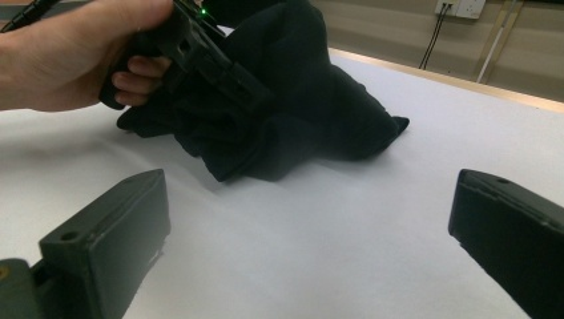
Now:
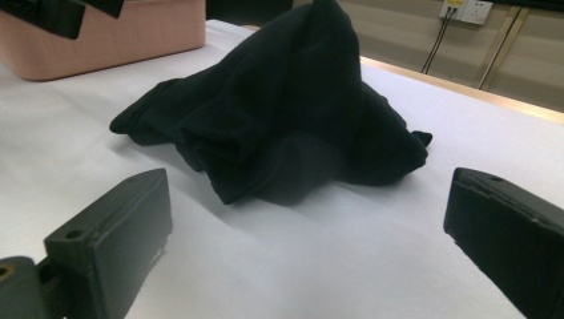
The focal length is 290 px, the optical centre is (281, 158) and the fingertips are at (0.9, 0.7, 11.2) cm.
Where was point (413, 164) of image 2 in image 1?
[385, 140]
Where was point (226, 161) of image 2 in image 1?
[220, 142]
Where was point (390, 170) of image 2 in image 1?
[364, 146]
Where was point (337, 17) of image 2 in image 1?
[305, 11]
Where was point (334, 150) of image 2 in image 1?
[311, 131]
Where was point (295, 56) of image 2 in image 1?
[269, 47]
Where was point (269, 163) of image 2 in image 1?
[254, 144]
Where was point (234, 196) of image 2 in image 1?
[226, 173]
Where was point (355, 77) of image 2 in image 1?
[324, 61]
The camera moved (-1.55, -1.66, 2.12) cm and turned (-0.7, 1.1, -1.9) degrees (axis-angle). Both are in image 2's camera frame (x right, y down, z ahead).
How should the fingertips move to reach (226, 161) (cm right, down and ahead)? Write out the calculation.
In image 1: (220, 142)
Lens distortion: small
With the camera's turn undone = (220, 142) rotated by (0.7, -1.1, 1.9) degrees = (215, 136)
Shift in y = 136 - 161 = -25 px
Pixels from centre = 136 - 158 = -22 px
Depth = (focal length · move down - pixels from centre · move ahead) / shift = (290 · (-1.66) - (-22) · 2.12) / (-25) = (-481.4 - (-46.64)) / (-25) = -434.76 / (-25) = 17.4 cm
Right of the camera = (x - centre x) · depth / focal length = (226 - 281) · 17.4 / 290 = -3.3 cm
Down from the camera = (y - centre y) · depth / focal length = (161 - 158) · 17.4 / 290 = 0.2 cm
From the fingertips = (right, down, depth) - fingertips = (-3.3, 0.2, 17.4) - (0.9, 0.7, 11.2) = (-4.2, -0.5, 6.2) cm
Between the fingers? no
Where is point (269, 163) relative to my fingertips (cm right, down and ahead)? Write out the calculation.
In image 1: (254, 144)
Lens distortion: small
With the camera's turn undone = (254, 144) rotated by (0.7, -1.1, 1.9) degrees = (249, 139)
Shift in y = 139 - 163 = -24 px
Pixels from centre = 139 - 158 = -19 px
Depth = (focal length · move down - pixels from centre · move ahead) / shift = (290 · (-1.66) - (-19) · 2.12) / (-24) = (-481.4 - (-40.28)) / (-24) = -441.12 / (-24) = 18.4 cm
Right of the camera = (x - centre x) · depth / focal length = (269 - 281) · 18.4 / 290 = -0.8 cm
Down from the camera = (y - centre y) · depth / focal length = (163 - 158) · 18.4 / 290 = 0.3 cm
From the fingertips = (right, down, depth) - fingertips = (-0.8, 0.3, 18.4) - (0.9, 0.7, 11.2) = (-1.7, -0.4, 7.2) cm
Between the fingers? no
